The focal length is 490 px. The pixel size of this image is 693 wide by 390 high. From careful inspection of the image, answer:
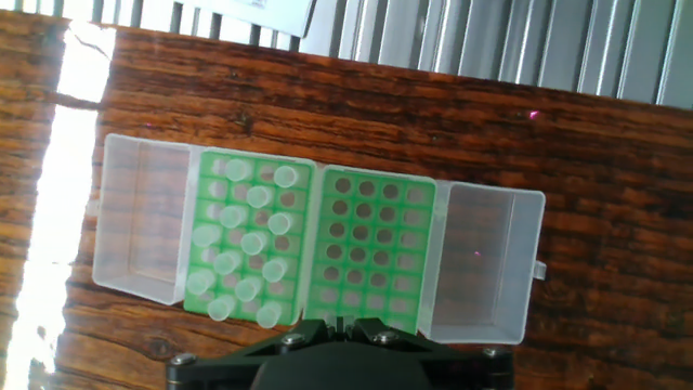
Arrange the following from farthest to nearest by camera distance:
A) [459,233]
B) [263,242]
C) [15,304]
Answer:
[15,304] > [459,233] > [263,242]

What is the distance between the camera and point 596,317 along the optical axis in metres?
0.49

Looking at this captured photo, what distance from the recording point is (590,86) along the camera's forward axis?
475 millimetres

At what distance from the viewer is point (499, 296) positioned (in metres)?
0.46

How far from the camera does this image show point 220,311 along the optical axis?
35.6 cm

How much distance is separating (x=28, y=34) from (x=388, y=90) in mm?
360

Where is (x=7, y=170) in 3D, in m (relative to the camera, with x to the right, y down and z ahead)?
(-0.345, -0.020, 0.495)

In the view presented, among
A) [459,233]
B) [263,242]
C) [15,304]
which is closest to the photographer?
[263,242]

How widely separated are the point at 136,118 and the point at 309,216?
244 mm

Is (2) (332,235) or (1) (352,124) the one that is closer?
(2) (332,235)

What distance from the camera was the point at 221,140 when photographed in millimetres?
488

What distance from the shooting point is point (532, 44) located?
0.47 m

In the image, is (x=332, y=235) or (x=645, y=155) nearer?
(x=332, y=235)

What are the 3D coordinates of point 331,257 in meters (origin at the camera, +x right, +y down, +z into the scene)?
(-0.013, 0.048, 0.357)

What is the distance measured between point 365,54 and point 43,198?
0.35m

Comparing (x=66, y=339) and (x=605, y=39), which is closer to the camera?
(x=605, y=39)

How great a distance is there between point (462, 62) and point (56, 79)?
1.315 feet

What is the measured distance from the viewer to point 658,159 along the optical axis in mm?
474

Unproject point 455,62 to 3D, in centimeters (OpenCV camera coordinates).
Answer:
(10.3, -12.5, 47.8)

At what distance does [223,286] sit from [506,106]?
0.31m

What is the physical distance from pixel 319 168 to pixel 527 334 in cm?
28.8

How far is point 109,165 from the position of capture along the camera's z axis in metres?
0.40

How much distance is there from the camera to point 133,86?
48.6cm
